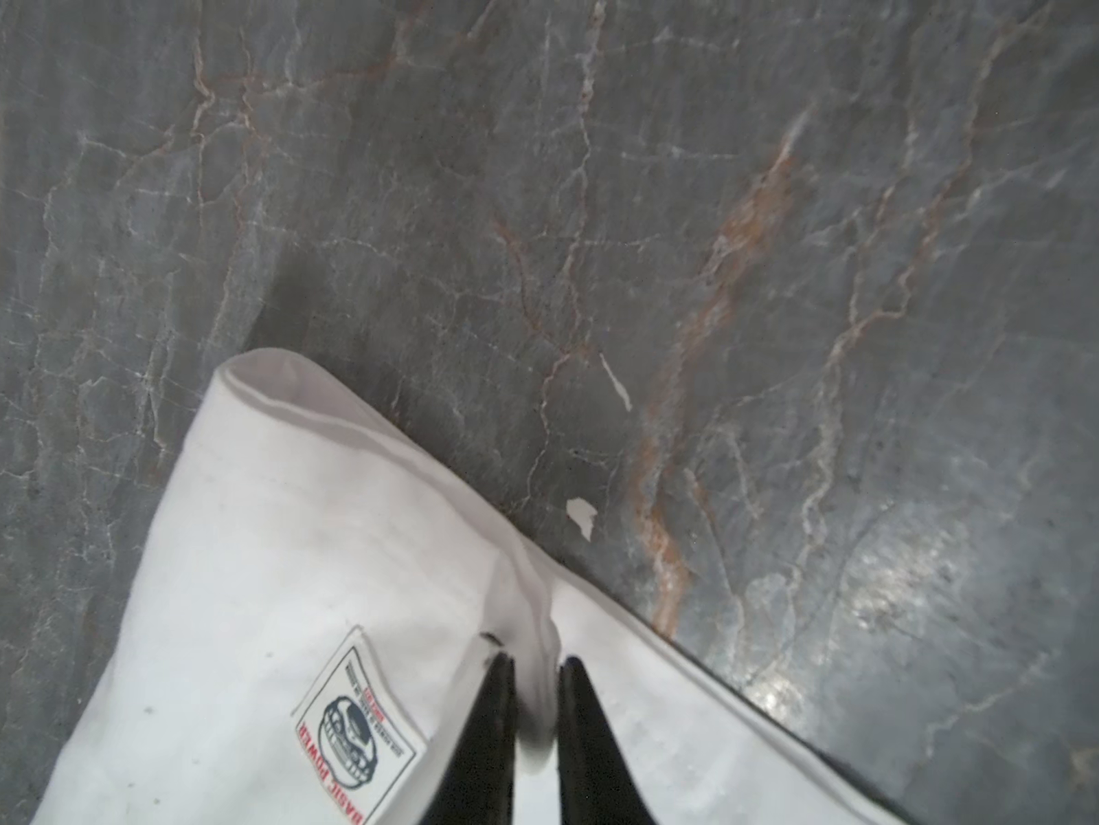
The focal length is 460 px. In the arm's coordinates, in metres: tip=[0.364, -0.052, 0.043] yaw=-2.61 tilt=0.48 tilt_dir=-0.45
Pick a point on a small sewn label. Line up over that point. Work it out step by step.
Small sewn label: pixel (361, 743)
Going straight down, the gripper lands at: (565, 603)
Gap right in the image ≈ -0.061 m
Gap up in the image ≈ -0.045 m
Image right, in the arm's axes = (cos(yaw), sin(yaw)) = (cos(-2.61), sin(-2.61)) = (-0.862, -0.507)
Image up, in the arm's axes = (-sin(yaw), cos(yaw)) = (0.507, -0.862)
Move = gap right × image right + gap up × image up = -0.061 × (-0.862, -0.507) + (-0.045) × (0.507, -0.862) = (0.030, 0.070) m
Target = tip + move = (0.364, -0.052) + (0.030, 0.070) = (0.394, 0.018) m
Distance to move = √(0.030² + 0.070²) = 0.076 m
Already lined up (within 0.02 m)? 0.076 ≥ 0.02, so no
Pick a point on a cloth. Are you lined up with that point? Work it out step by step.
Cloth: pixel (233, 648)
Going straight down, the gripper lands at: (565, 603)
Gap right in the image ≈ -0.110 m
Gap up in the image ≈ -0.025 m
Image right, in the arm's axes = (cos(yaw), sin(yaw)) = (cos(-2.61), sin(-2.61)) = (-0.862, -0.507)
Image up, in the arm's axes = (-sin(yaw), cos(yaw)) = (0.507, -0.862)
Move = gap right × image right + gap up × image up = -0.110 × (-0.862, -0.507) + (-0.025) × (0.507, -0.862) = (0.082, 0.077) m
Target = tip + move = (0.364, -0.052) + (0.082, 0.077) = (0.446, 0.025) m
Distance to move = √(0.082² + 0.077²) = 0.112 m
Lined up (within 0.02 m)? 0.112 ≥ 0.02, so no
